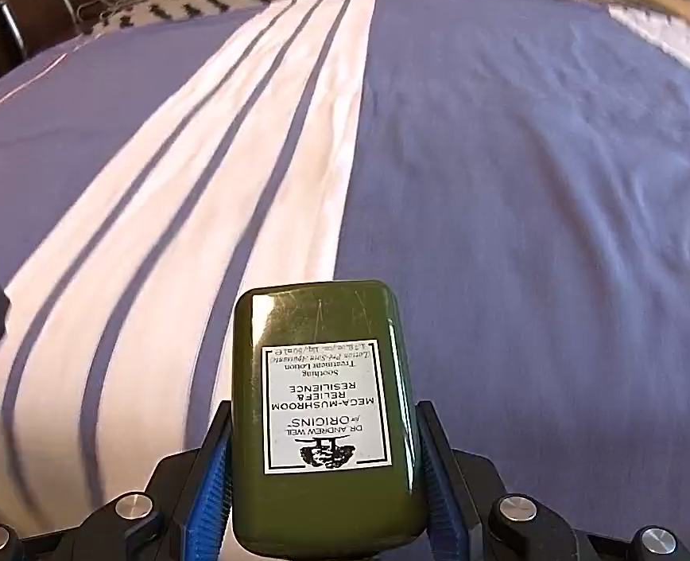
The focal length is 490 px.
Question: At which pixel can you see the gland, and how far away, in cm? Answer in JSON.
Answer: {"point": null, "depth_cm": null}

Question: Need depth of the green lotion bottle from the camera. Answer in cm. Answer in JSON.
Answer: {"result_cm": 10}

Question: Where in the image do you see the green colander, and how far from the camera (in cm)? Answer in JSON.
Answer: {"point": null, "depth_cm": null}

